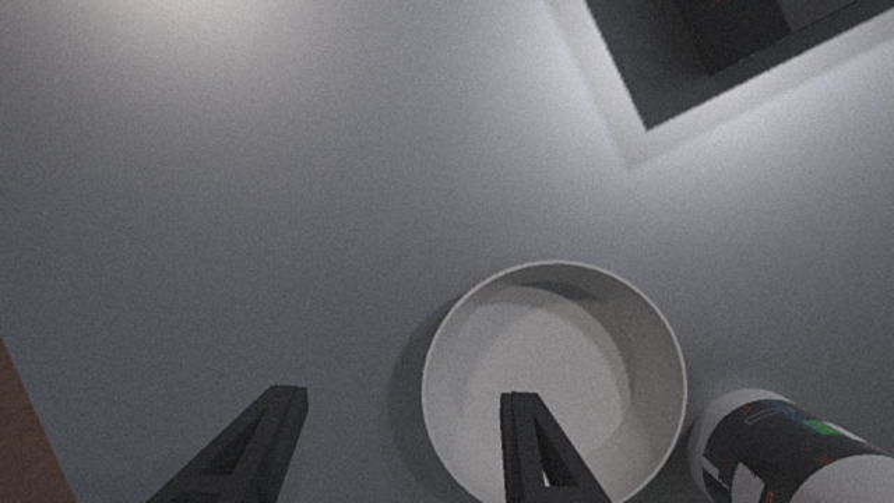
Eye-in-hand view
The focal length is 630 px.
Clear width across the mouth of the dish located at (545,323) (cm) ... 9.7
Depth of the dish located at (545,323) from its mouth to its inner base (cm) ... 2.7
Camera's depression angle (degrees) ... 87
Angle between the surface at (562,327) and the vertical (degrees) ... 90
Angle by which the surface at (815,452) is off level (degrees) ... 90
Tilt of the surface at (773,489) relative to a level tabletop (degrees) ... 90
